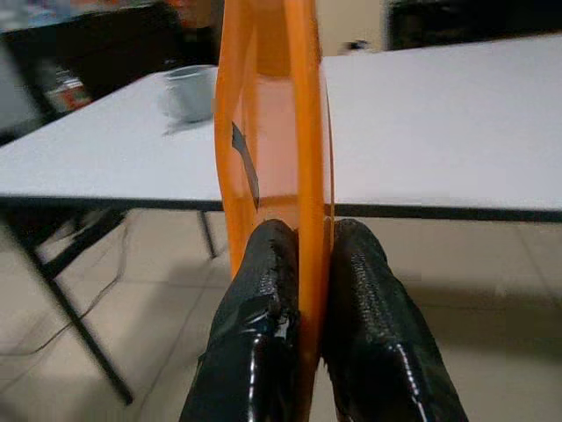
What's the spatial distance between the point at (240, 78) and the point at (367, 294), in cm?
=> 11.4 centimeters
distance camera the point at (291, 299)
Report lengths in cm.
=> 6.4 centimeters
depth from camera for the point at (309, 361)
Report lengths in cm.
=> 6.5 centimeters
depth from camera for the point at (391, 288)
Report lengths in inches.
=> 2.6 inches
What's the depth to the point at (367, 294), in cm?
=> 6.3 centimeters
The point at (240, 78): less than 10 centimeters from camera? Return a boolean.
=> false
